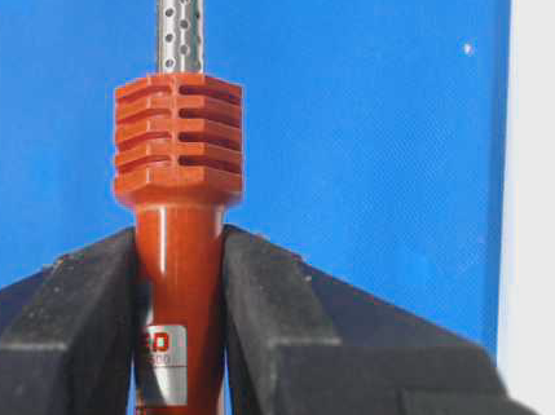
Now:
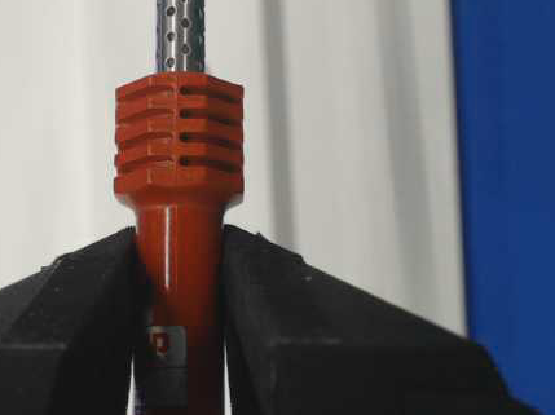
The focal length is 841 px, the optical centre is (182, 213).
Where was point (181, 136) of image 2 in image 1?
moved
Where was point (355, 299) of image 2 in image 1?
on the gripper
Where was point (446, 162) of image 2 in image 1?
out of view
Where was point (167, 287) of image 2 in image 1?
moved
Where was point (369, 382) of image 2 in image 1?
on the gripper
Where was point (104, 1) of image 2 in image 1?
out of view
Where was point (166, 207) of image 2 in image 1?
moved
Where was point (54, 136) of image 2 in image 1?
out of view
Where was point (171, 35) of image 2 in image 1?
moved
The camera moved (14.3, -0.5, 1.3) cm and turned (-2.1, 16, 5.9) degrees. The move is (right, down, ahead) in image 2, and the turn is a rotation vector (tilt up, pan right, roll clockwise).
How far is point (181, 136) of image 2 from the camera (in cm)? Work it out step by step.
Match in image 1: it moved, so can't triangulate
Estimated depth: about 14.3 cm
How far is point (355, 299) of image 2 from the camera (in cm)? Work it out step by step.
Match in image 1: it moves with the camera, so can't triangulate
Estimated depth: about 10.1 cm
